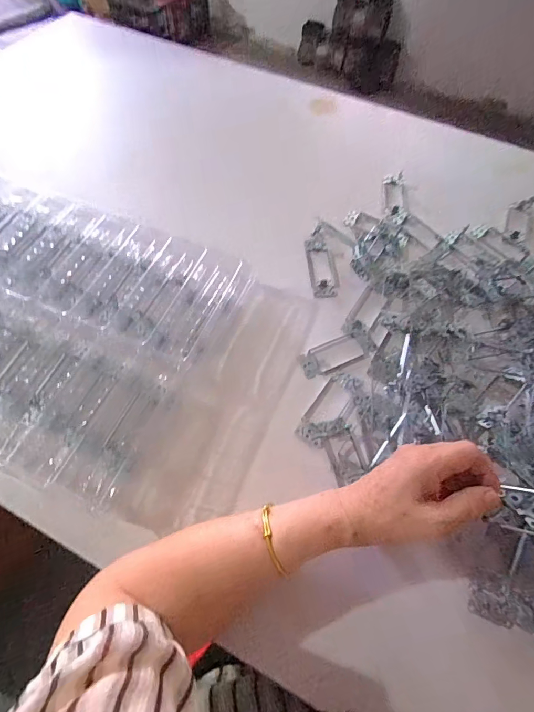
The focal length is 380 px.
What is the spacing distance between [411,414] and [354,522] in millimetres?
160

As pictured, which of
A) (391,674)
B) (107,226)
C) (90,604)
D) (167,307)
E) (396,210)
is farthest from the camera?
(396,210)

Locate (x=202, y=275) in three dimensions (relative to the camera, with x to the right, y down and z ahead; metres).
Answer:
(-0.087, -0.108, 0.511)

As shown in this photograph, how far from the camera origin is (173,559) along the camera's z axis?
325mm

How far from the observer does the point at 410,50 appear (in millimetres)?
2085

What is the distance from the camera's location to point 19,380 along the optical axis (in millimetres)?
429

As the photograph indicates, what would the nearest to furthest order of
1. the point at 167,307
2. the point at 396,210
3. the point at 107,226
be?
the point at 167,307 < the point at 107,226 < the point at 396,210

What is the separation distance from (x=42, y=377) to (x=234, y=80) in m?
0.67

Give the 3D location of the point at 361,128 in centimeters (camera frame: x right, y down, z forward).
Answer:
(18.1, -43.5, 72.1)

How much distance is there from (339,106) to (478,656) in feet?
2.75

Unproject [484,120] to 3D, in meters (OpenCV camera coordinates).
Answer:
(1.272, -1.374, 2.203)

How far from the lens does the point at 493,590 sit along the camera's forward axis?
14.97 inches

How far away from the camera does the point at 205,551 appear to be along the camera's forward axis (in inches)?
13.02

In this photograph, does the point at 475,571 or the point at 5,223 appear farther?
the point at 5,223

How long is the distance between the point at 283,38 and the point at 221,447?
8.810ft

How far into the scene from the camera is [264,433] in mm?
461

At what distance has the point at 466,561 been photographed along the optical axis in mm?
393

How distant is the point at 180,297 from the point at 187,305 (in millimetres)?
15

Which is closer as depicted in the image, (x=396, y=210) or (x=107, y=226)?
(x=107, y=226)

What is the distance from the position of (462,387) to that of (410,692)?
1.045 feet

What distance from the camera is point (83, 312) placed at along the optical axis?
479 mm

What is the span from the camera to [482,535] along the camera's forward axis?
1.312ft
